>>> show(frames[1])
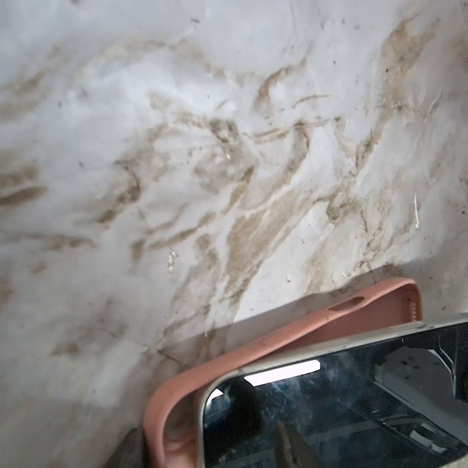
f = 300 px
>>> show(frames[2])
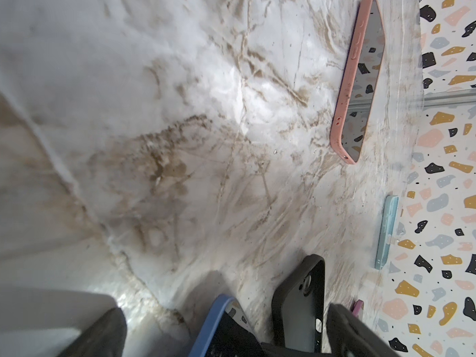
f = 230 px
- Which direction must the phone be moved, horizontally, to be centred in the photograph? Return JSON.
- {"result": "left"}
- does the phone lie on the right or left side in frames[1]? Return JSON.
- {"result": "right"}
